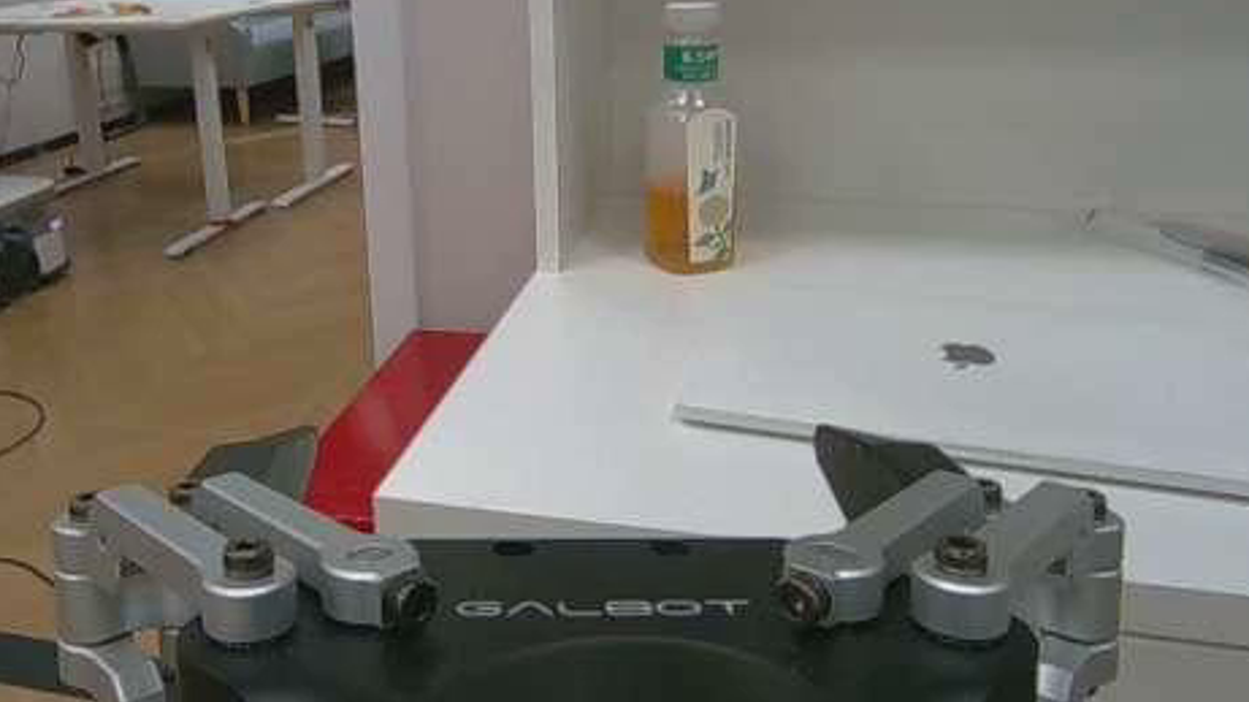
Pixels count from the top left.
From the image, estimate how long the small bottle seen at <692, 134> really is. Answer: It's about 18.6cm long.
How wide does the small bottle seen at <692, 134> measure? Answer: I'd say 6.2cm.
